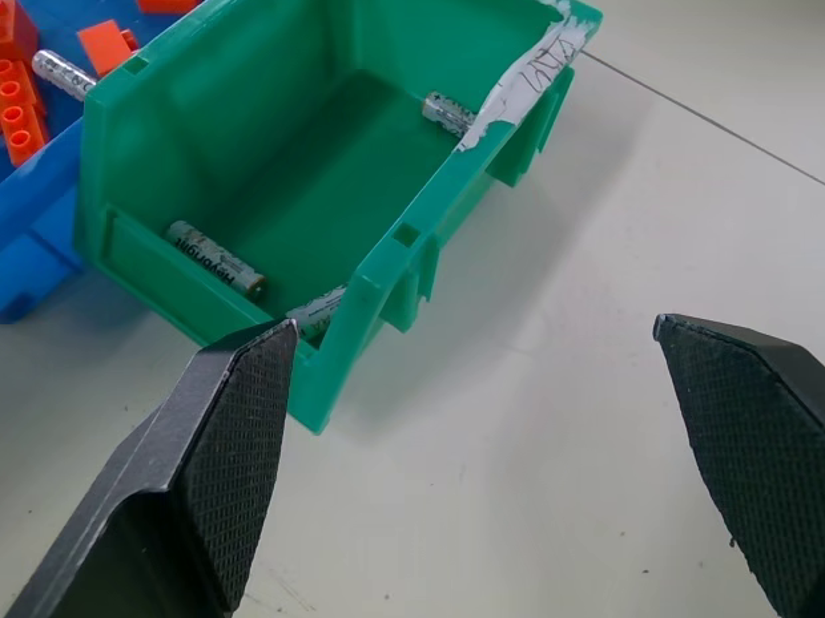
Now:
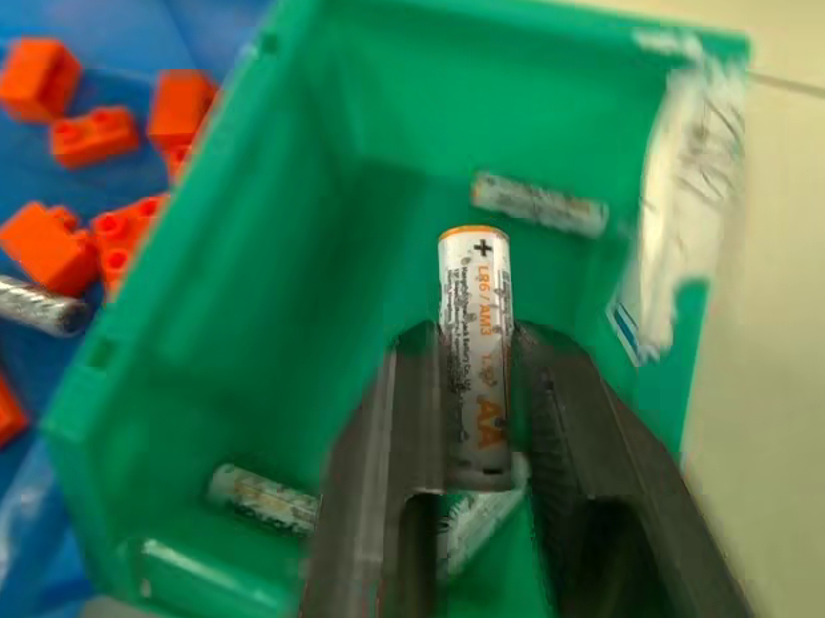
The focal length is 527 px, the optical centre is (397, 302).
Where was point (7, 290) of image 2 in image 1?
[71, 71]
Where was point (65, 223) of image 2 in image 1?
[128, 42]
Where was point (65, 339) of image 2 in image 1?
hidden
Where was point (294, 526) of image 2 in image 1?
[218, 266]
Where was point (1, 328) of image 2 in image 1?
[56, 98]
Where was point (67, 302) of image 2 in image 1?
hidden
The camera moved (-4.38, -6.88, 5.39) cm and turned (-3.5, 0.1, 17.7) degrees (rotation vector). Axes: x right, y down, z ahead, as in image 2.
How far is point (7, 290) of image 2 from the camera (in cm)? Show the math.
In image 1: (71, 71)
Lens distortion: small
With the camera's turn undone = (71, 71) rotated by (3.5, -0.1, -17.7) degrees = (1, 146)
Shift in y = 146 − 290 = -144 px
Pixels from centre = 146 − 302 = -156 px
Depth = (focal length × move down − pixels from centre × move ahead) / shift = (527 × (-6.88) − (-156) × 5.39) / (-144) = (-3625.76 − (-840.84)) / (-144) = -2784.92 / (-144) = 19.3 cm
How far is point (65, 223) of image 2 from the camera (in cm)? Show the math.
In image 1: (128, 42)
Lens distortion: small
With the camera's turn undone = (128, 42) rotated by (3.5, -0.1, -17.7) degrees = (46, 99)
Shift in y = 99 − 223 = -124 px
Pixels from centre = 99 − 302 = -203 px
Depth = (focal length × move down − pixels from centre × move ahead) / shift = (527 × (-6.88) − (-203) × 5.39) / (-124) = (-3625.76 − (-1094.17)) / (-124) = -2531.59 / (-124) = 20.4 cm
